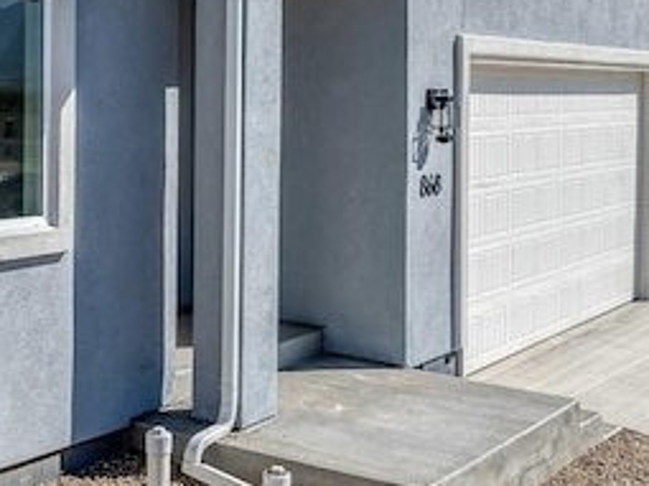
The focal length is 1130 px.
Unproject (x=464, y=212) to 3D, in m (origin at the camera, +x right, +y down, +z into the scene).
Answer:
(1.30, -0.30, 10.66)

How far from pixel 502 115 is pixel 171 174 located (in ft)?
15.1

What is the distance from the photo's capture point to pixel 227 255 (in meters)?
7.72

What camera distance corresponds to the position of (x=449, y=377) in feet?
31.6

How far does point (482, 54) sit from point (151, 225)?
437 cm

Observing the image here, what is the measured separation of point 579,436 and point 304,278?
2.77 meters

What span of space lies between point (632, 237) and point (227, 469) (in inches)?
357

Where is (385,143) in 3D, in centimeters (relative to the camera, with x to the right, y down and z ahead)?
(53, -87, 980)

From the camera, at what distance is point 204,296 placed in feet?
25.7

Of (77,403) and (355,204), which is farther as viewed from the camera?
(355,204)

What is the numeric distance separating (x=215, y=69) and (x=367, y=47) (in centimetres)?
251

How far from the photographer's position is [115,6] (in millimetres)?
7456

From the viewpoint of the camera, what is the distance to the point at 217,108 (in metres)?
7.62

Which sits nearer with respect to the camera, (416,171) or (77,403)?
(77,403)

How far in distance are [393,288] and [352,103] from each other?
5.44ft

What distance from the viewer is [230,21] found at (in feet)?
24.5

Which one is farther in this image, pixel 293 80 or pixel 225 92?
pixel 293 80

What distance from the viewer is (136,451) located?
7889 mm

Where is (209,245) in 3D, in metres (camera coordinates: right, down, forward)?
(-0.79, 0.01, 7.81)

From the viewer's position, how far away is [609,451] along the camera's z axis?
30.4 ft

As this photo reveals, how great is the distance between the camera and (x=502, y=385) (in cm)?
1053
